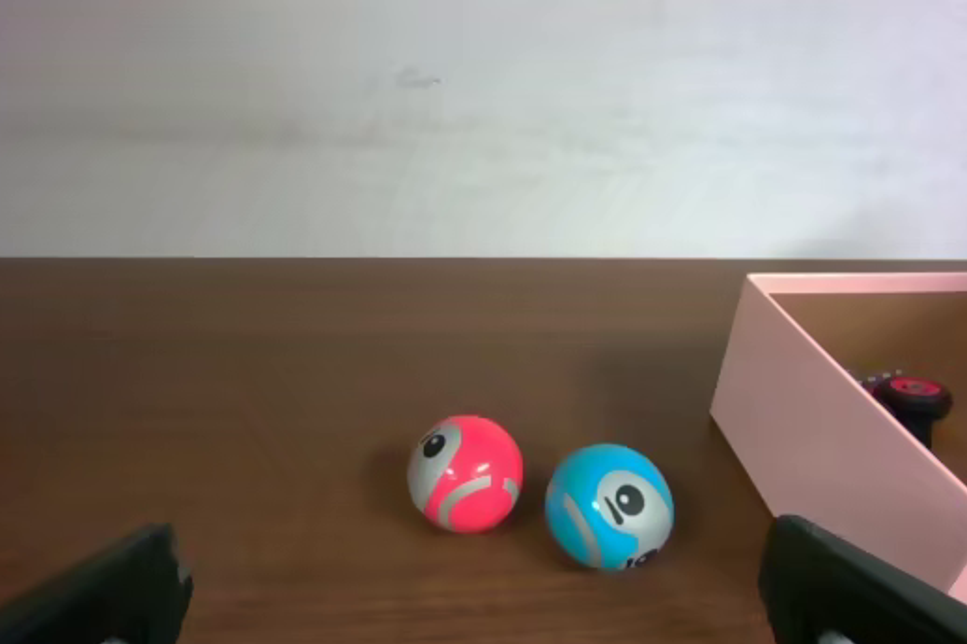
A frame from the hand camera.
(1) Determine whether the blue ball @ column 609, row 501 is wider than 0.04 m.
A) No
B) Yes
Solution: B
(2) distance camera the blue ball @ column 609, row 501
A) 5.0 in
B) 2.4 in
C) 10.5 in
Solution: C
